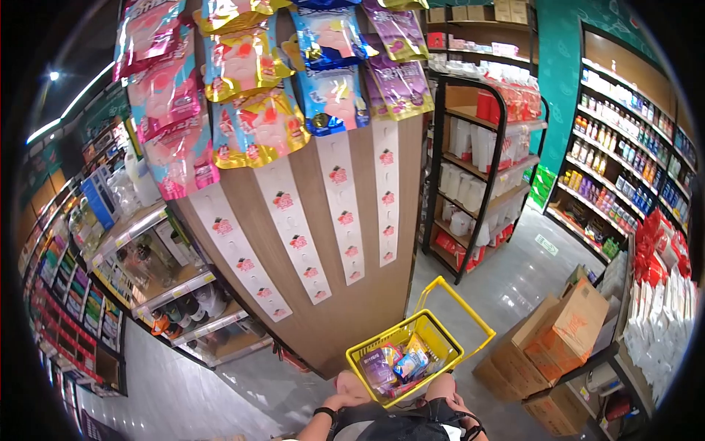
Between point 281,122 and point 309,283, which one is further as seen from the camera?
point 309,283

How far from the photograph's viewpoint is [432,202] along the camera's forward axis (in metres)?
1.53

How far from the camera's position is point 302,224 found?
0.44m

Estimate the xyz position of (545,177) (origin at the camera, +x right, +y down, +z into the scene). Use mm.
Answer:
(2154, -624, 1952)

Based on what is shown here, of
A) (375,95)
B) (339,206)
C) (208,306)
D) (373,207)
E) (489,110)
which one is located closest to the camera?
(375,95)

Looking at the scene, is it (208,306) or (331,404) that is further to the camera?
(208,306)

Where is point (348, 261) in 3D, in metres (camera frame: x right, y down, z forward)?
(-0.034, 0.076, 0.568)

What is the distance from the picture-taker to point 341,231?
1.640 ft

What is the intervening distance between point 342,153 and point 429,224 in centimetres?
137.3

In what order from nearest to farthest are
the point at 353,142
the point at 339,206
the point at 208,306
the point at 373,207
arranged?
the point at 353,142 < the point at 339,206 < the point at 373,207 < the point at 208,306

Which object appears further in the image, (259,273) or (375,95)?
(259,273)

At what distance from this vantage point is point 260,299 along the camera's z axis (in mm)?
489

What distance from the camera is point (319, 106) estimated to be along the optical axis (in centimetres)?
27.6

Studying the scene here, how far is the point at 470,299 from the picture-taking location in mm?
1708

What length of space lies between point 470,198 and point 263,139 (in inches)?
47.89

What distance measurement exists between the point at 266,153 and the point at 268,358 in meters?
1.44

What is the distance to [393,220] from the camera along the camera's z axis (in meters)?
0.57

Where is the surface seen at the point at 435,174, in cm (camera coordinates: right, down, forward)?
(45.8, -35.4, 133.8)

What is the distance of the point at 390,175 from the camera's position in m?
0.49

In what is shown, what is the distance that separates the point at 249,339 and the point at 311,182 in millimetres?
1395

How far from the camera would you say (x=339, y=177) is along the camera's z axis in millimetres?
422

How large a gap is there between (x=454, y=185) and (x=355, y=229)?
0.99 m

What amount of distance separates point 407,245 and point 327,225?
11.81 inches
